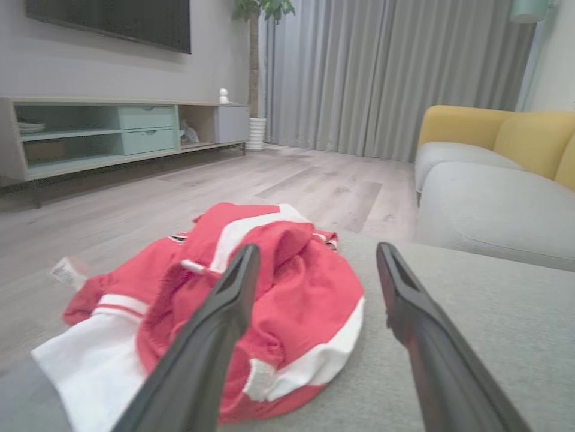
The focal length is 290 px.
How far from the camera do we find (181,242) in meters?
0.324

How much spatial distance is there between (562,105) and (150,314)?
9.483ft

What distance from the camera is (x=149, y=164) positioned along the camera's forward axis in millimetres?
2486

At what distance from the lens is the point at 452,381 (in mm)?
55

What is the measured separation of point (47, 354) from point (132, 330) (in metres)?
0.057

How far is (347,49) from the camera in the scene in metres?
3.430

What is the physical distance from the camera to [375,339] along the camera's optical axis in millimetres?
246

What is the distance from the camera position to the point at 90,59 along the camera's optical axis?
192.2 centimetres

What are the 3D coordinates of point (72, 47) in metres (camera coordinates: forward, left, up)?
(1.815, 1.259, 0.986)

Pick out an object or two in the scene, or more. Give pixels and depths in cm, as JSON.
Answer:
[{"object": "garment", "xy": [292, 300], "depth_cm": 24.0}]

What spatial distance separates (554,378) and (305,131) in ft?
12.741

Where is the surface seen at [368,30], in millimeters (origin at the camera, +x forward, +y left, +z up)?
(3285, -916, 2100)

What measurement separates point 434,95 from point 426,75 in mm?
228

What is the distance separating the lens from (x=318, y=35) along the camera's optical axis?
3.499 metres

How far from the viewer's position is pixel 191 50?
8.514 ft

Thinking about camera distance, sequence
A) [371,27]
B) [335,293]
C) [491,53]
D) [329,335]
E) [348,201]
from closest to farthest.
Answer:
[329,335], [335,293], [348,201], [491,53], [371,27]

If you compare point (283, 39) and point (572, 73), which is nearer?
point (572, 73)

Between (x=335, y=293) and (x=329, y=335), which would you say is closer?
(x=329, y=335)
